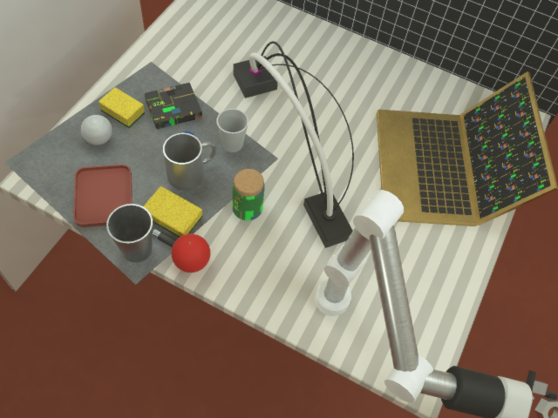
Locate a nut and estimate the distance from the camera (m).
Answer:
(547, 405), 0.964 m

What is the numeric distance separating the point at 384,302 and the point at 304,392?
116.1 cm

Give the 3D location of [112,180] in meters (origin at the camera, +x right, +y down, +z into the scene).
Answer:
(-0.363, -0.062, 1.317)

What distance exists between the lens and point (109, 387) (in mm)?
1935

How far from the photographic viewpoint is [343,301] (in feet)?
3.866

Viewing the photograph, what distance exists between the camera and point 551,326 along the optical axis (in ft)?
7.064

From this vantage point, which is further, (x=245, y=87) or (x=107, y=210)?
(x=245, y=87)

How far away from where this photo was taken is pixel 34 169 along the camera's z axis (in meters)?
1.321

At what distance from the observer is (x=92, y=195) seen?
1.294 metres

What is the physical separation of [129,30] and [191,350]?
1075 millimetres

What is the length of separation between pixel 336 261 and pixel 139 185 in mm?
505

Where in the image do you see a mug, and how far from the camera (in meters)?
(185, 153), 1.335 meters

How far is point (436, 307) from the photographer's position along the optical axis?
122.4cm

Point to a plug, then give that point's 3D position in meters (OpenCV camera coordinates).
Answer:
[164,238], at (-0.235, 0.060, 1.245)

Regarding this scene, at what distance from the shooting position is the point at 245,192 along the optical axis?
47.30 inches

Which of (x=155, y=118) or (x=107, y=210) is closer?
(x=107, y=210)

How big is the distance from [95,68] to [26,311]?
33.25 inches

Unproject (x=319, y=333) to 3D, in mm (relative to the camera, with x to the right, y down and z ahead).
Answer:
(79, 243, 1178)

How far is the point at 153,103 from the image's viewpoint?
140.9 centimetres

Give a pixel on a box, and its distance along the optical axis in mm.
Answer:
(173, 105), 1410 mm

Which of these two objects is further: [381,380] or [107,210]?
[107,210]
